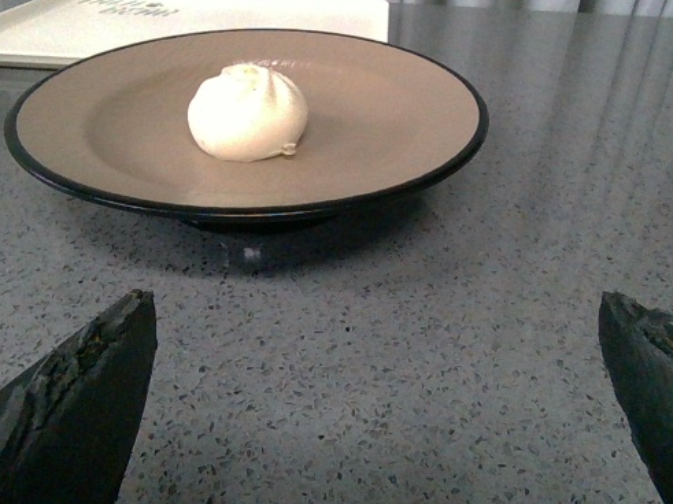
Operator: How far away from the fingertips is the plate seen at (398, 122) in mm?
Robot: The plate seen at (398, 122) lies roughly 196 mm from the fingertips.
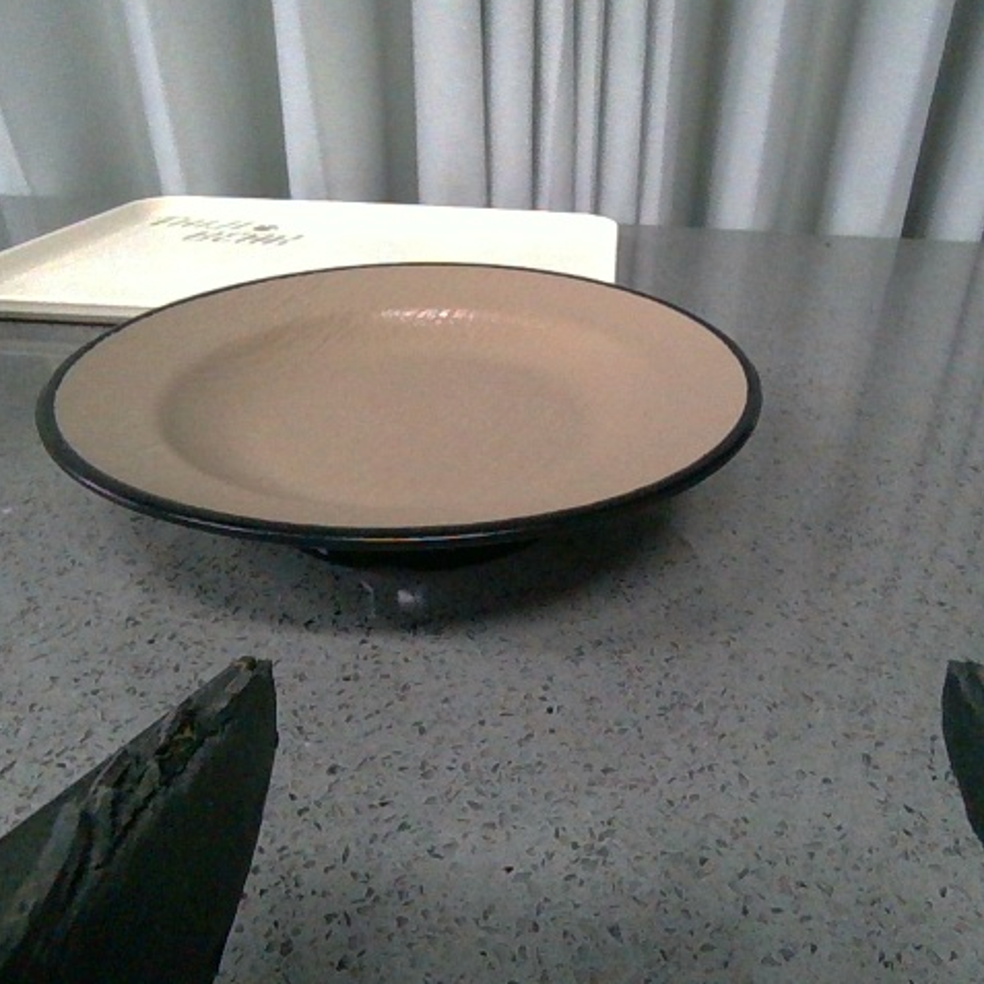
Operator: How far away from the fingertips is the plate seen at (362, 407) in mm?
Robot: The plate seen at (362, 407) lies roughly 229 mm from the fingertips.
